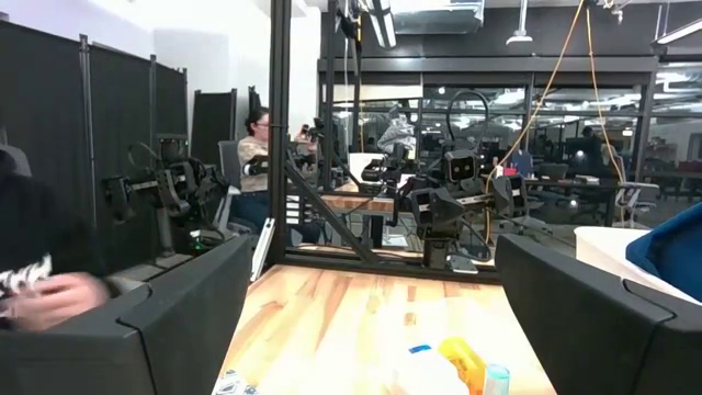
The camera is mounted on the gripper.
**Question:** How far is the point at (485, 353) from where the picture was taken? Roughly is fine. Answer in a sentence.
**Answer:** From the lens, the point at (485, 353) is about 479 millimeters away.

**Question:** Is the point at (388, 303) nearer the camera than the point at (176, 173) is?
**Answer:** Yep

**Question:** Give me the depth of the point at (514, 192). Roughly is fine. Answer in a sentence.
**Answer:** The distance from the camera to the point at (514, 192) is 589 millimeters.

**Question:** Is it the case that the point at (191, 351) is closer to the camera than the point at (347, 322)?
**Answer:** Yep

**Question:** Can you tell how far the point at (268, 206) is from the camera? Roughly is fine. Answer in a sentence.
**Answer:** From the lens, the point at (268, 206) is about 816 millimeters away.

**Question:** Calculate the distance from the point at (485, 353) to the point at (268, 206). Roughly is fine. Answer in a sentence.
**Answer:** The 3D distance between the point at (485, 353) and the point at (268, 206) comes to 534 millimeters.

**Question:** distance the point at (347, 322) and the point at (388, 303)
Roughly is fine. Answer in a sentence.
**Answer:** The point at (347, 322) and the point at (388, 303) are 105 millimeters apart.

